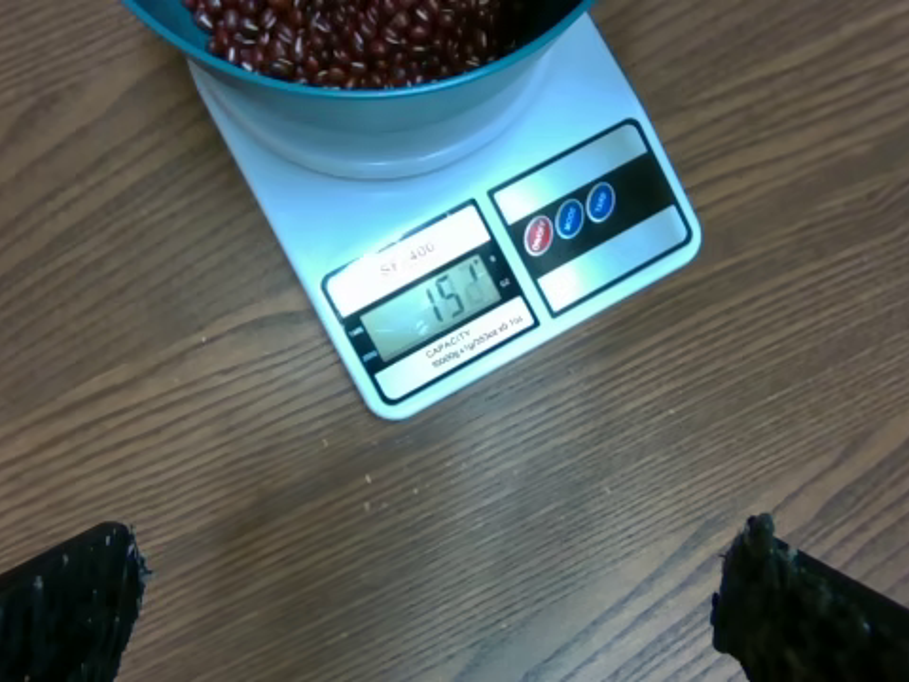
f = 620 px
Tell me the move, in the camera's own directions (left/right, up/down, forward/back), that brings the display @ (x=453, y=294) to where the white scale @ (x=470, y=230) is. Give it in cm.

right 0.7 cm, up 2.5 cm, forward 0.0 cm

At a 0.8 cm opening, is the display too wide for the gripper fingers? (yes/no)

yes

